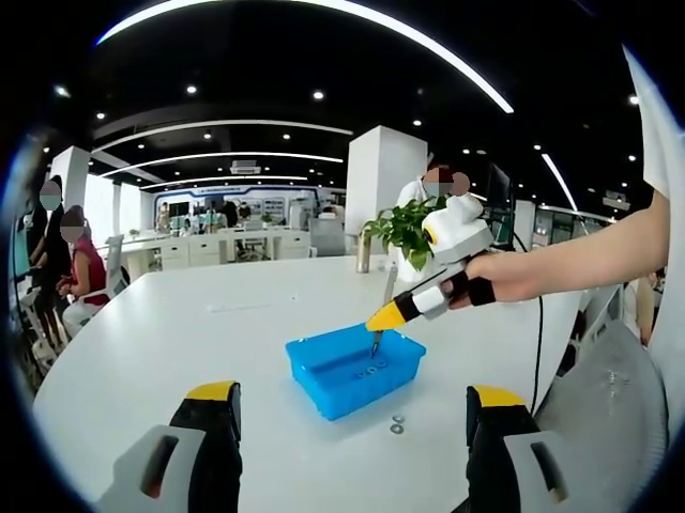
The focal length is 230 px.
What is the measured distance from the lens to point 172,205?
11.231 ft

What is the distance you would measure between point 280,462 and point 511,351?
1.482ft

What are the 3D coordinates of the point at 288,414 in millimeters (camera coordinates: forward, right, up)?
(234, -85, -169)

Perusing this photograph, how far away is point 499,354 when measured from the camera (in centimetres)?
36.7

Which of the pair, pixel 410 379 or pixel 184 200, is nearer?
pixel 410 379

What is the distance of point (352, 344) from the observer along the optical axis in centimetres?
35.8

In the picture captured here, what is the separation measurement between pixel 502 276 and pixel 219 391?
0.26 m

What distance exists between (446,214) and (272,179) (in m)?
5.27

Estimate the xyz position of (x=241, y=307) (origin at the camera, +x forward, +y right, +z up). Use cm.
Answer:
(53.2, -30.3, -7.7)

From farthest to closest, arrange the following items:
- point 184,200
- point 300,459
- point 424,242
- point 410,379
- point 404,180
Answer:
point 184,200 > point 404,180 > point 424,242 > point 410,379 > point 300,459

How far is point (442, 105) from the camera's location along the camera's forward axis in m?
2.10

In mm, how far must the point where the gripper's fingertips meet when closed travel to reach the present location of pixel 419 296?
139

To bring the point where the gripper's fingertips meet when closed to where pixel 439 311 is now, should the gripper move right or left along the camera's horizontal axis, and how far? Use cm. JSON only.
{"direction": "right", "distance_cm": 8.9}

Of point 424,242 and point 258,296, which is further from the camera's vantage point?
point 424,242

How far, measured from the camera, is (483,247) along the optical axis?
222 mm

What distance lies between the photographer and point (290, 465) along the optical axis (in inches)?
6.36

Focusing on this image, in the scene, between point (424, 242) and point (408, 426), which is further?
point (424, 242)

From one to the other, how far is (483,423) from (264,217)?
16.500 ft

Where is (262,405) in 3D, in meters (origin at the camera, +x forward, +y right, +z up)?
(0.240, -0.122, -0.165)

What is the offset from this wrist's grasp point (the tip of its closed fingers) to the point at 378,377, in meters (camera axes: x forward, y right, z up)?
(0.140, 0.022, -0.063)

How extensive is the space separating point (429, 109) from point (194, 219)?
193.76 inches

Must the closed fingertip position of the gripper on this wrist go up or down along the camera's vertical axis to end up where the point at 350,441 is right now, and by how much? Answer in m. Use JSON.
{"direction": "down", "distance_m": 0.122}

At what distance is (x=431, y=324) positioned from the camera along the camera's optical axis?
0.50m

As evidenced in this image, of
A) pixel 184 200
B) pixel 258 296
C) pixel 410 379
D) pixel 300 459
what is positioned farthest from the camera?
pixel 184 200

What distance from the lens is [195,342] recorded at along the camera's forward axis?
346 mm

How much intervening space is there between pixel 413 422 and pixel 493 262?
21.0cm

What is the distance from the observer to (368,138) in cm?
290.5
